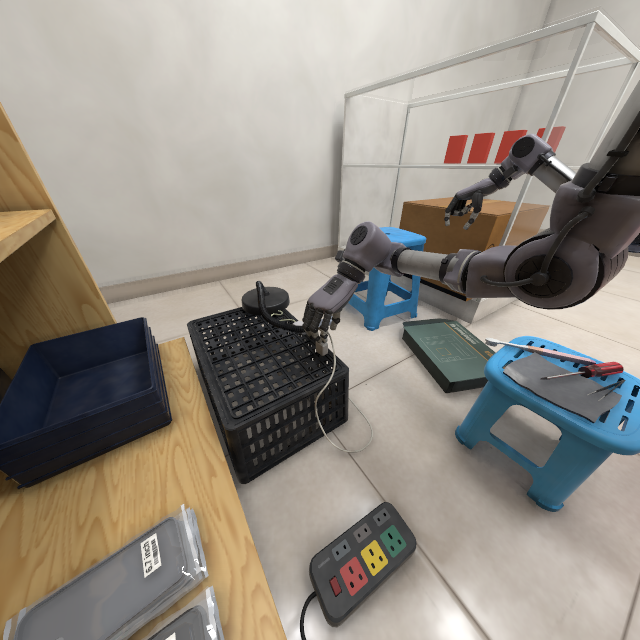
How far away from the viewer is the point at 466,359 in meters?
0.806

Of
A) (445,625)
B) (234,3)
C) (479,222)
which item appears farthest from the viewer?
(234,3)

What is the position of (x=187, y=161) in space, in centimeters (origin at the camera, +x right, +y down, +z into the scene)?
(-62.6, -74.9, 115.0)

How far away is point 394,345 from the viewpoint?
95.6 cm

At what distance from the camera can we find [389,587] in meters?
0.408

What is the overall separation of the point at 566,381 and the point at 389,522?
0.435m

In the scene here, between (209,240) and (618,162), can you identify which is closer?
(618,162)

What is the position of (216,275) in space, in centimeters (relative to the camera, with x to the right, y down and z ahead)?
(-61.9, -26.6, 145.4)

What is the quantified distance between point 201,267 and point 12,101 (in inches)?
31.80

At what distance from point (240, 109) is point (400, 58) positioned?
108.8 cm

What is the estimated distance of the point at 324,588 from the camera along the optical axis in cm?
37.9

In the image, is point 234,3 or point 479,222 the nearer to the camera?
point 479,222

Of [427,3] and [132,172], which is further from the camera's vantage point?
[427,3]

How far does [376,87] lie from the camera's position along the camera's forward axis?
1135mm

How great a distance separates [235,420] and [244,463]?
0.366 ft

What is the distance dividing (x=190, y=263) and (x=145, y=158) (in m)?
0.490

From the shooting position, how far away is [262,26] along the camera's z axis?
3.546 ft

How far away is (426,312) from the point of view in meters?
1.173

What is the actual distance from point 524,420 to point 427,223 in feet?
2.679

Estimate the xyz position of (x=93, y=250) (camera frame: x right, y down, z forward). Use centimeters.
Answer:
(-103.4, -31.7, 111.0)

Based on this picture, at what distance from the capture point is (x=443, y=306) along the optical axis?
1.176 meters

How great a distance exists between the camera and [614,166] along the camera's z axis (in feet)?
0.734

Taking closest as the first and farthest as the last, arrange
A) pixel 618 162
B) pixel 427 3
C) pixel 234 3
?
pixel 618 162 → pixel 234 3 → pixel 427 3
